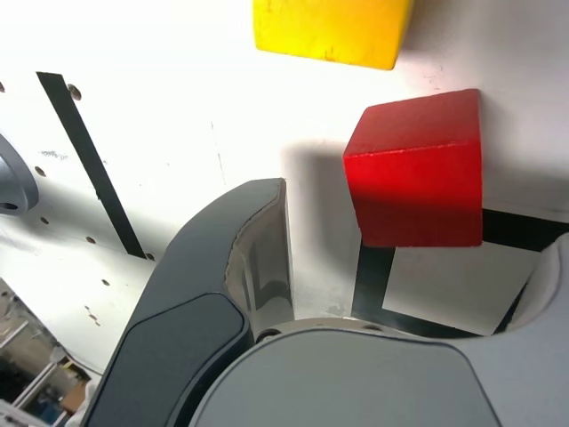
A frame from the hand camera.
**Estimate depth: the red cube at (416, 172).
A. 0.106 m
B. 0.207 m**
A. 0.106 m

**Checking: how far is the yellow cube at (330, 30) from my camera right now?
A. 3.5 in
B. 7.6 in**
A. 3.5 in

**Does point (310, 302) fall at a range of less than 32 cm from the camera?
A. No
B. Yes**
B. Yes

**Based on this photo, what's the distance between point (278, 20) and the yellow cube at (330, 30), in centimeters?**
1.4 cm

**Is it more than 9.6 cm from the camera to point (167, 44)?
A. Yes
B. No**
A. Yes

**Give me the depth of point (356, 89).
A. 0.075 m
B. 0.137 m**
B. 0.137 m

